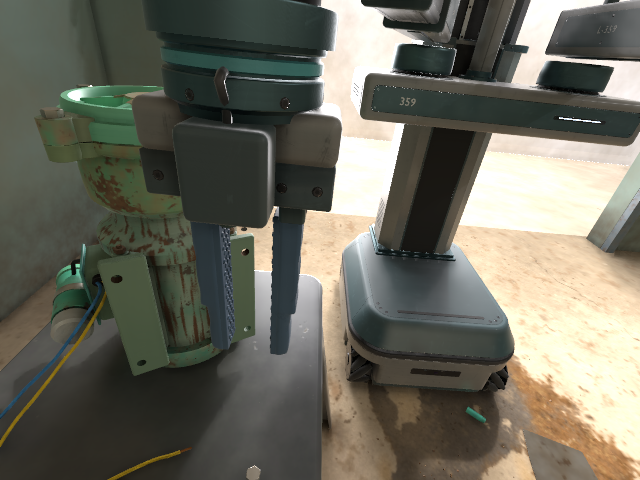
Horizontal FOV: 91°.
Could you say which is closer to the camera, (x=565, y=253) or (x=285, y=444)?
(x=285, y=444)

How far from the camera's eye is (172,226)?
1.152ft

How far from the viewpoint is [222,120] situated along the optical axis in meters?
0.110

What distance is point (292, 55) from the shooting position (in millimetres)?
106

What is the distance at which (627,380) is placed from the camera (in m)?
1.070

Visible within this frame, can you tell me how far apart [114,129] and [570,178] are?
3.919 metres

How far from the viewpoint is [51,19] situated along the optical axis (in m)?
1.117

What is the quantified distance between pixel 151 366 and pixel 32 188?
112.1 cm

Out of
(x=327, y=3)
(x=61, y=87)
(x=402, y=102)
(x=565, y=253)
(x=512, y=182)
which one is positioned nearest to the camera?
(x=402, y=102)

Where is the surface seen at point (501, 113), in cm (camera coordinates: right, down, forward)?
(37.2, -26.0, 65.0)

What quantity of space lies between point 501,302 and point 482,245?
1.631ft

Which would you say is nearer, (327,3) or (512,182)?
(512,182)

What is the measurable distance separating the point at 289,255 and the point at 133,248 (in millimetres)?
256

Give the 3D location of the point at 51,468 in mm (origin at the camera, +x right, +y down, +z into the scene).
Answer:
(-276, 235, 326)

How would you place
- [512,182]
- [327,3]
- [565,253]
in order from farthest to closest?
1. [327,3]
2. [512,182]
3. [565,253]

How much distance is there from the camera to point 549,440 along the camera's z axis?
867 millimetres

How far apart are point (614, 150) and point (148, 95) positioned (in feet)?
17.023

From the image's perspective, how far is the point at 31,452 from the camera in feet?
1.104

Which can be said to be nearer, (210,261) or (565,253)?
(210,261)

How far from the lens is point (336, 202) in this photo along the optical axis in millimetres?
2087

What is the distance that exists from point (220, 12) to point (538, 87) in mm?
880

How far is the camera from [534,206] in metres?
2.374

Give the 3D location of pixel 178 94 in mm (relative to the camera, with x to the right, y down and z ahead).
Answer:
(-49, -50, 110)
